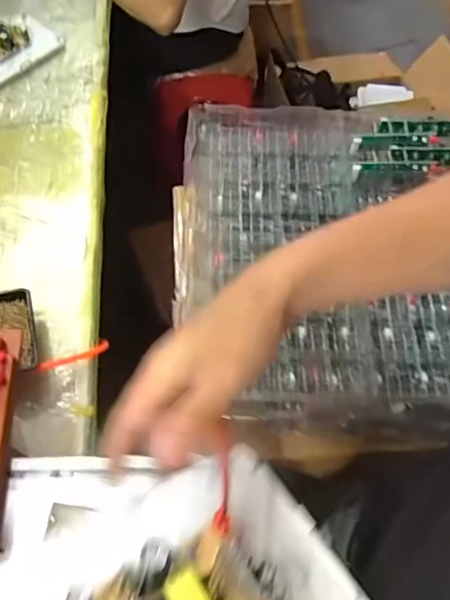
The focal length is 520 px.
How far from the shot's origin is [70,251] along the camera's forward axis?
2.508ft

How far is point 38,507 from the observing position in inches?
18.13

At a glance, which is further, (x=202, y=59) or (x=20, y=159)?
(x=202, y=59)

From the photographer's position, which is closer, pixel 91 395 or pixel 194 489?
pixel 194 489

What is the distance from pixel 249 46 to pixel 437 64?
2.163 feet

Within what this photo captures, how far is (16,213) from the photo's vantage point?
796 millimetres

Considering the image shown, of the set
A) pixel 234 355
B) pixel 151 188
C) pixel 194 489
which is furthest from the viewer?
pixel 151 188

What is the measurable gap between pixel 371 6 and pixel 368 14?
0.102 ft

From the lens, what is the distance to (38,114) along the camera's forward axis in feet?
2.913

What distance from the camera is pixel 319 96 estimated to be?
62.06 inches

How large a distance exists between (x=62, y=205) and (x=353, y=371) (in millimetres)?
512

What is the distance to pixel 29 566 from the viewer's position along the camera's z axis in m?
0.285

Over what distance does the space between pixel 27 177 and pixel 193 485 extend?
655 mm

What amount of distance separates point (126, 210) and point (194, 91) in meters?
0.421

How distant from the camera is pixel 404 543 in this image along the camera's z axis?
0.348 meters

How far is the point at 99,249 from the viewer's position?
2.540 feet

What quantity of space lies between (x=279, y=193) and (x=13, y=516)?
0.450m

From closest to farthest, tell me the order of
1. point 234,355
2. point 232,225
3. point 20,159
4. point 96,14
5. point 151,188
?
point 234,355
point 232,225
point 20,159
point 96,14
point 151,188

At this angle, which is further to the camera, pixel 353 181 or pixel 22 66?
pixel 22 66

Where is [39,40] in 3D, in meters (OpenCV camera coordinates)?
(-0.341, -0.476, 0.952)

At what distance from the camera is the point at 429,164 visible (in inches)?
24.67

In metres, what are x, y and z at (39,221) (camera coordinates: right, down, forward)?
(-0.284, -0.120, 0.788)

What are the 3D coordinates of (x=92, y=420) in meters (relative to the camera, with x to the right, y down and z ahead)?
(-0.169, 0.154, 0.654)
